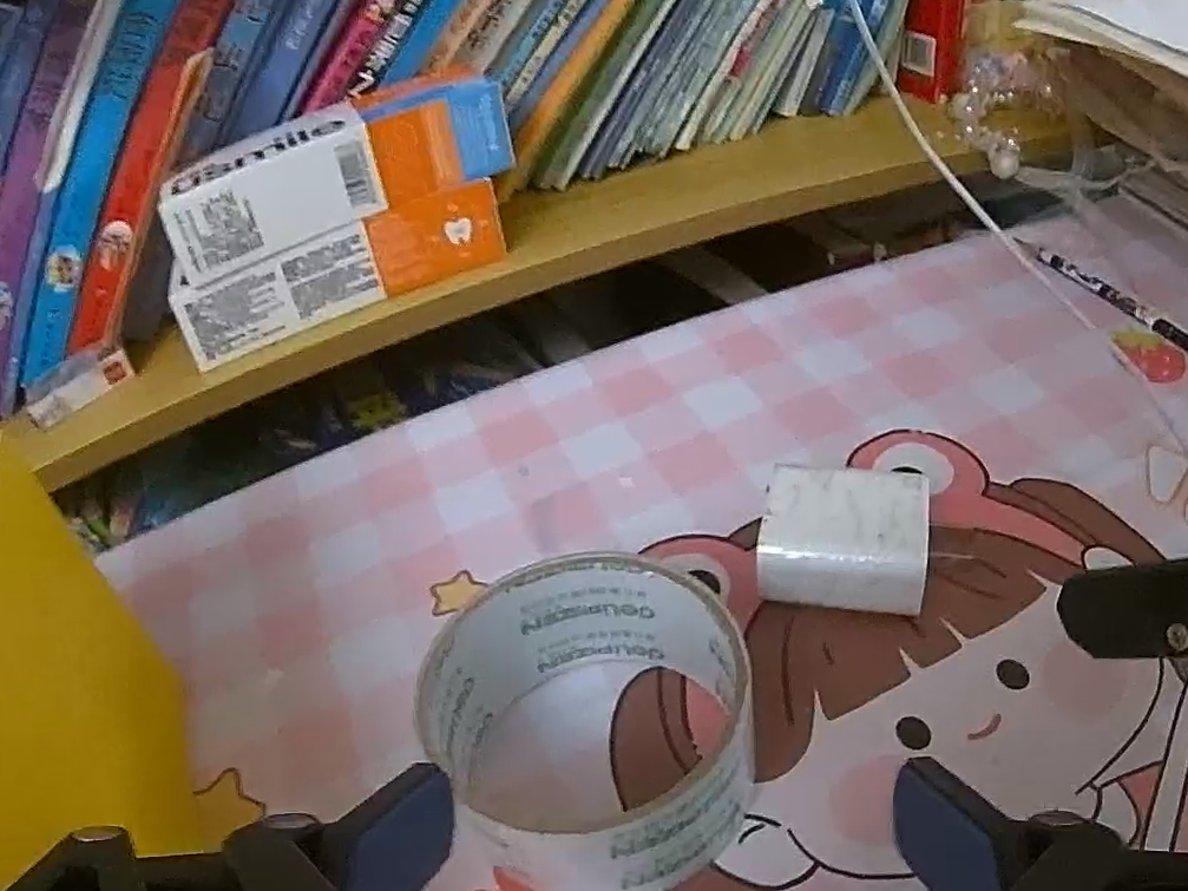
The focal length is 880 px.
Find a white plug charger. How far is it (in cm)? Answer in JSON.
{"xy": [845, 539], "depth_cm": 25.1}
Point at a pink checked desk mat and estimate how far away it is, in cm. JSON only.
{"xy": [677, 410], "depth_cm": 34.0}
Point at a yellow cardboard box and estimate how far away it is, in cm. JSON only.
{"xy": [17, 693], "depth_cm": 16.2}
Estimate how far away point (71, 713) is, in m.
0.19
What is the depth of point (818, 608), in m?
0.27
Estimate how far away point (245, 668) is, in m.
0.27
